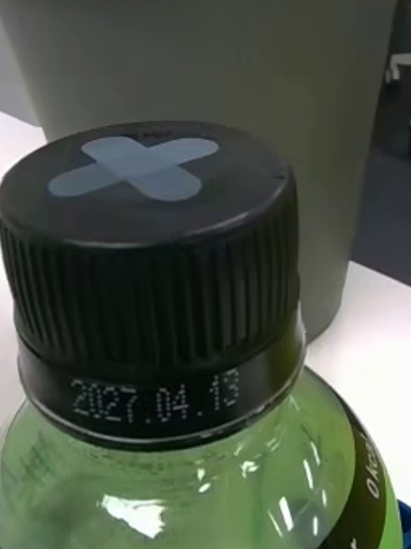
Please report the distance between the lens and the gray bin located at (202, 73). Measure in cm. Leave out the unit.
24.3
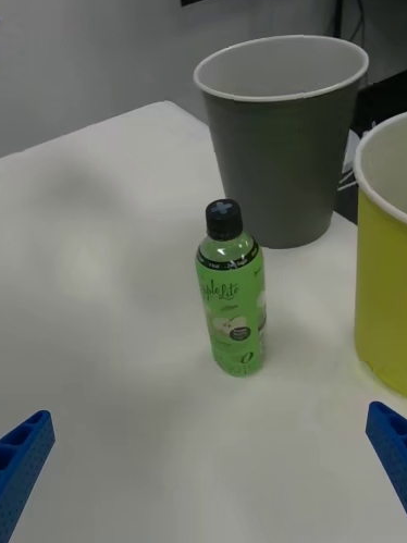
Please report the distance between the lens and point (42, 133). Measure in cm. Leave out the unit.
178.2
